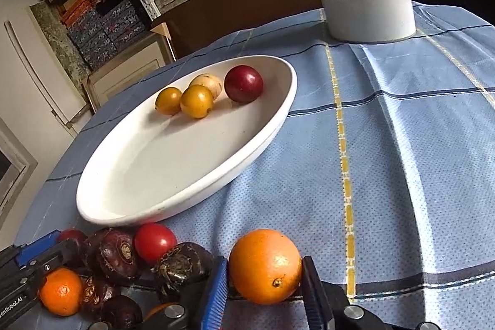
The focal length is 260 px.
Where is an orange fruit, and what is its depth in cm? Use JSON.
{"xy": [264, 261], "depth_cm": 11.0}
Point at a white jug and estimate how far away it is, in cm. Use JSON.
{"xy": [364, 14], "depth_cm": 25.7}
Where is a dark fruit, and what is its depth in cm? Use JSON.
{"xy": [120, 310], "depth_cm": 13.3}
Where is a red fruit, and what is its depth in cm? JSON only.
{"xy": [155, 239], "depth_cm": 15.9}
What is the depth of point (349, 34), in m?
0.297
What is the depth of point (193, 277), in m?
0.130
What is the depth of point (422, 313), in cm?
9.5
